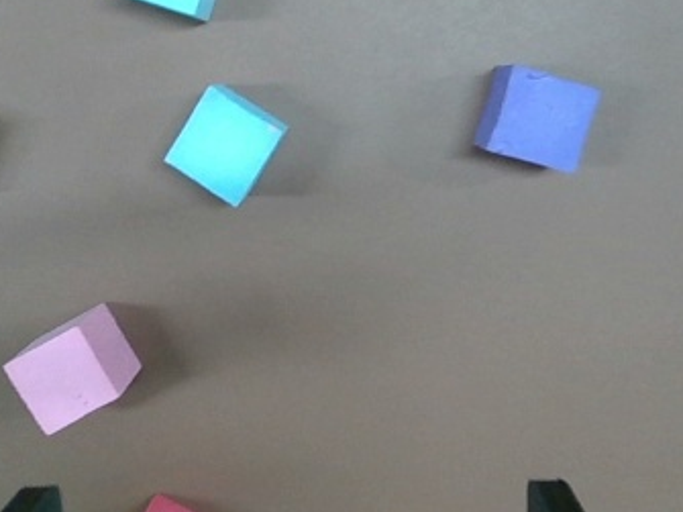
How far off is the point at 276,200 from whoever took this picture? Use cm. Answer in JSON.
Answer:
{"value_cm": 59.9}
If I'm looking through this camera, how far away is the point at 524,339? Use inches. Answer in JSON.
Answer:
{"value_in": 24.3}
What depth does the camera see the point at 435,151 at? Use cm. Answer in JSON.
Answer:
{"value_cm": 58.9}
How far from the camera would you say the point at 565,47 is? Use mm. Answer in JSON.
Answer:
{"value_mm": 571}
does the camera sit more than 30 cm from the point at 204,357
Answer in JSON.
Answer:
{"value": true}
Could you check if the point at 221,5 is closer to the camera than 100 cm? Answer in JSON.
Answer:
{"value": true}
